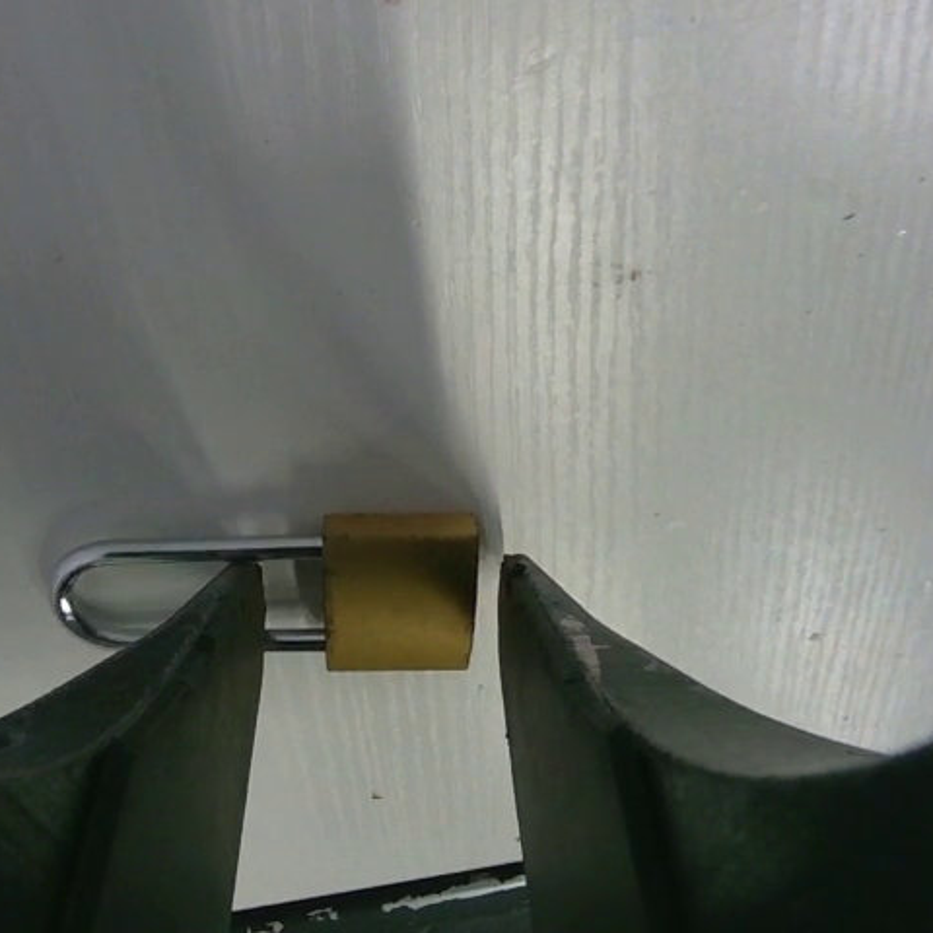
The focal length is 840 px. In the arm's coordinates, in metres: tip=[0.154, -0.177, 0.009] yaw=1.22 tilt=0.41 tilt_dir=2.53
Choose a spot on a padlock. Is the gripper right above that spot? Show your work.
Padlock: at (403, 558)
Spot straight below the gripper: (378, 574)
Offset right in the image: about 0.004 m
Offset up in the image: about 0.006 m
Image right, in the arm's axes = (cos(yaw), sin(yaw)) = (cos(1.22), sin(1.22)) = (0.344, 0.939)
Image up, in the arm's axes = (-sin(yaw), cos(yaw)) = (-0.939, 0.344)
Move = offset right * image right + offset up * image up = 0.004 * (0.344, 0.939) + 0.006 * (-0.939, 0.344) = (-0.004, 0.006) m
New position = tip + move = (0.154, -0.177) + (-0.004, 0.006) = (0.150, -0.171) m
Distance to move = sqrt((-0.004)^2 + 0.006^2) = 0.007 m
Lined up (within 0.02 m)? 0.007 < 0.02, so yes
